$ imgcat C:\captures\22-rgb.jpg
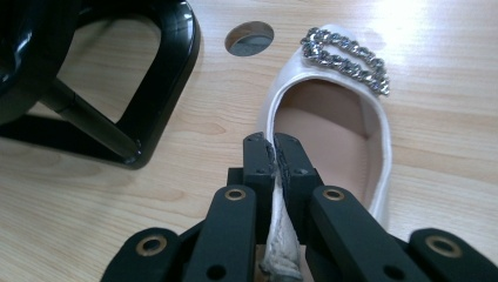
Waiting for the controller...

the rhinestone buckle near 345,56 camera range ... 147 millimeters
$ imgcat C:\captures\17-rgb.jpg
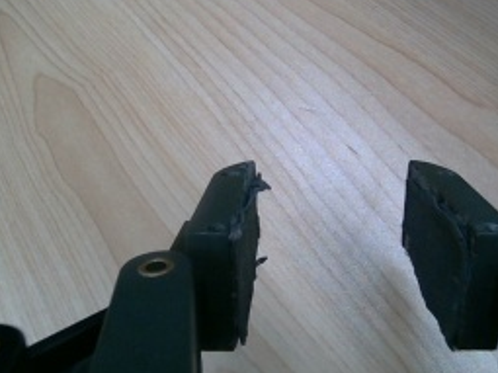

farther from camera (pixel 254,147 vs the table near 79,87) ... The table near 79,87
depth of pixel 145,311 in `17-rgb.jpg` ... 63 millimeters
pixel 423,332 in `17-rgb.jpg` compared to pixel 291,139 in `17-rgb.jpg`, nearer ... Pixel 423,332 in `17-rgb.jpg`
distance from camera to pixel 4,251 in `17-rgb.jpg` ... 172 millimeters
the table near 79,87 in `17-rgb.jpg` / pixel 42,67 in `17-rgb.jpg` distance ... 27 millimeters
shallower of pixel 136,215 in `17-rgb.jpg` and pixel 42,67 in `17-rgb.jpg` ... Pixel 136,215 in `17-rgb.jpg`
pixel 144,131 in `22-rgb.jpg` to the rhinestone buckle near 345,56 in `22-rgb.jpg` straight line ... 160 millimeters
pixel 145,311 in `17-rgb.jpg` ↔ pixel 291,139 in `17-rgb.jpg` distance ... 109 millimeters
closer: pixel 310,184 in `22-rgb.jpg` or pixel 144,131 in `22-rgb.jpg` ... Pixel 310,184 in `22-rgb.jpg`
